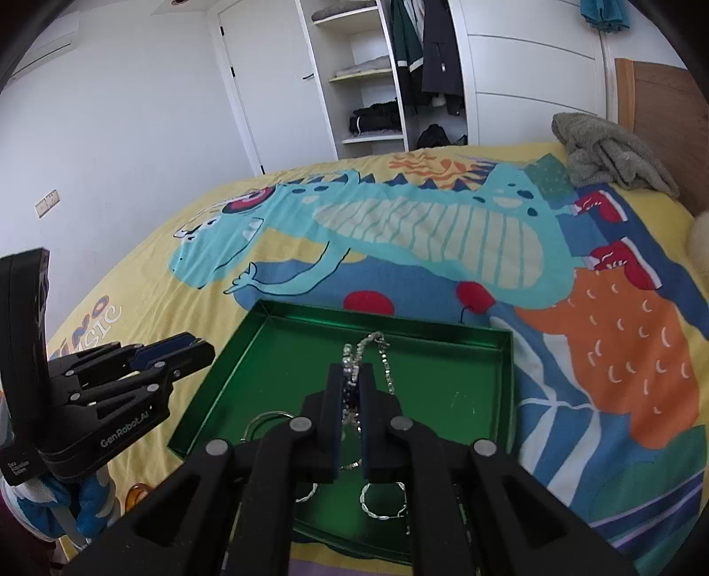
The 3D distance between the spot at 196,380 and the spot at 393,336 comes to 10.0 inches.
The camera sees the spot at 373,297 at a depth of 13.4 inches.
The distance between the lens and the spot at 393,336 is 11.5 inches.
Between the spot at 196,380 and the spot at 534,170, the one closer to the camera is the spot at 196,380.
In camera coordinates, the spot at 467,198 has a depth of 19.3 inches.
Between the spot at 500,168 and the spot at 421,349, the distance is 24.6 inches.
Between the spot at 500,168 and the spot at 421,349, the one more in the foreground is the spot at 421,349.
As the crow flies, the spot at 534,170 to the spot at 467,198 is 12.3 inches.
